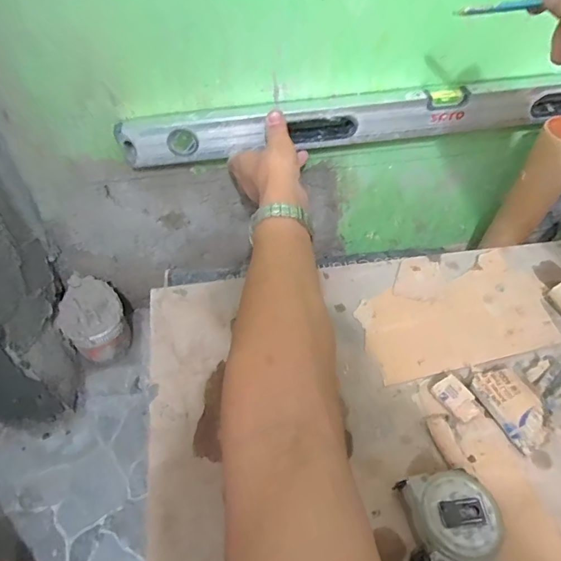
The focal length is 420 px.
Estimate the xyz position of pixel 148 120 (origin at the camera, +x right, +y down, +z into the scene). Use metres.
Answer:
(-0.156, -0.190, 0.504)

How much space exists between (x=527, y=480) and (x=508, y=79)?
445 mm

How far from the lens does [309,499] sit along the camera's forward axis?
211 mm

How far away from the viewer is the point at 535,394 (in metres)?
0.403

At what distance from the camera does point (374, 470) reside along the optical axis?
0.358 metres

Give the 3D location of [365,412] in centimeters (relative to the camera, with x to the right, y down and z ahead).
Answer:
(8.1, 12.4, 39.9)

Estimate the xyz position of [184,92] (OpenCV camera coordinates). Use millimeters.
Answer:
(-112, -219, 495)

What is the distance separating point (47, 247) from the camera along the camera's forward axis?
0.628 meters

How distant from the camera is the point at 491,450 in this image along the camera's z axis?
378 mm

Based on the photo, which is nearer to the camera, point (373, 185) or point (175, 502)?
point (175, 502)

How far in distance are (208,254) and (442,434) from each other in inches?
17.55

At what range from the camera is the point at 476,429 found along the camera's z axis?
0.388m

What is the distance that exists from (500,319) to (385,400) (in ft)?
0.572

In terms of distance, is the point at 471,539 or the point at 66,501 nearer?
the point at 471,539

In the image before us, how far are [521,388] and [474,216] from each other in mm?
373

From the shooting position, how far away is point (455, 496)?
0.323m

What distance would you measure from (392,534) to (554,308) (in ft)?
1.061

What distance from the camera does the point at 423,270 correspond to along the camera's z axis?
52.2cm

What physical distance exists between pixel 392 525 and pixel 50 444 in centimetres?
56.3

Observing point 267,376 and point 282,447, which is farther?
point 267,376

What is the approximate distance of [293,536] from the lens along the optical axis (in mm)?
194

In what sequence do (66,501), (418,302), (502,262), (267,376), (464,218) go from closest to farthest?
(267,376)
(418,302)
(502,262)
(66,501)
(464,218)

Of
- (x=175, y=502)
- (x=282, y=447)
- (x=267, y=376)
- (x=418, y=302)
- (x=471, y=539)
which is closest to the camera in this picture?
(x=282, y=447)
